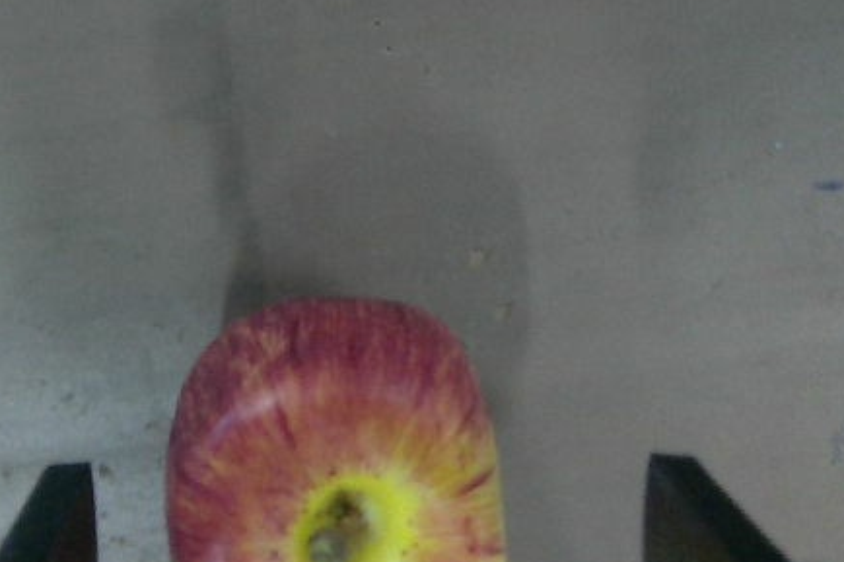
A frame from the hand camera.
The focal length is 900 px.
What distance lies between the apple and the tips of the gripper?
1.9cm

